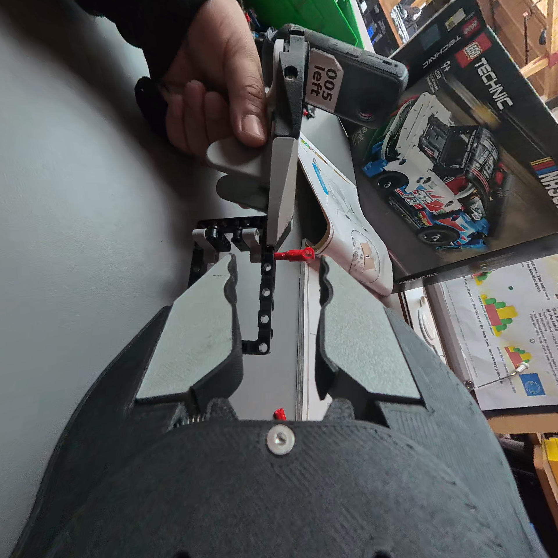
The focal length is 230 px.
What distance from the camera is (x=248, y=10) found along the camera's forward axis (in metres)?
0.355

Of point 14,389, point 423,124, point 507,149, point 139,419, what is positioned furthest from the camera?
point 423,124

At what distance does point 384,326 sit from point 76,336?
0.492 feet

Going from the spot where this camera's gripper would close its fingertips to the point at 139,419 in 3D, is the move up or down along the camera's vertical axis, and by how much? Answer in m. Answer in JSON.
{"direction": "down", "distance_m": 0.048}

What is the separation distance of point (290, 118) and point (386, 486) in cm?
16.6

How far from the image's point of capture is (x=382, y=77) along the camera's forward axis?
0.178 m

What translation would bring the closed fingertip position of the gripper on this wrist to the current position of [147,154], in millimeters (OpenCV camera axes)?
(-102, -83, 30)

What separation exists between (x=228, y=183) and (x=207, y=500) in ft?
0.599

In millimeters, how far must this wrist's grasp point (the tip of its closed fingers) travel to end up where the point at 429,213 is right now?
343

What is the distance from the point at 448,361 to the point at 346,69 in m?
0.437

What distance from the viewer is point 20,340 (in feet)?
0.358

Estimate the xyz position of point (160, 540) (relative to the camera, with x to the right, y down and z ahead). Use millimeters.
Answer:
(-19, 42, 38)

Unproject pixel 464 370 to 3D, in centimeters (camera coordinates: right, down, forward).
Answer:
(29.3, 14.4, 37.1)

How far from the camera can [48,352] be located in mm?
114

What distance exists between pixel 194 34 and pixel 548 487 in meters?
1.920

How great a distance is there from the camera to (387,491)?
43mm

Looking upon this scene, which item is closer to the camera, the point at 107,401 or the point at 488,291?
the point at 107,401

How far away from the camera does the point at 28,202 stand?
0.413 ft

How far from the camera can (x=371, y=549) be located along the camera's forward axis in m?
0.037

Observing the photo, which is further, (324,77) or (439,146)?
(439,146)

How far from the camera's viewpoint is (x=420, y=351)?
0.075m

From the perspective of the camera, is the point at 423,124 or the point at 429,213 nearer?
the point at 429,213

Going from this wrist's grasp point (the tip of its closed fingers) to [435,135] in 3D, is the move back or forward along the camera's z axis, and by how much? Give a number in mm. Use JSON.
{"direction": "forward", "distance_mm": 250}

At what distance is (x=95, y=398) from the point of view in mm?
61

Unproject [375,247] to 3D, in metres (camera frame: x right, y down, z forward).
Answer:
(0.146, -0.047, 0.355)

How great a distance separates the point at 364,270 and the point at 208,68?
26.1cm

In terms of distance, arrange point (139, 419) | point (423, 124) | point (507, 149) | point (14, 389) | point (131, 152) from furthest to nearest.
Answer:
point (423, 124)
point (507, 149)
point (131, 152)
point (14, 389)
point (139, 419)
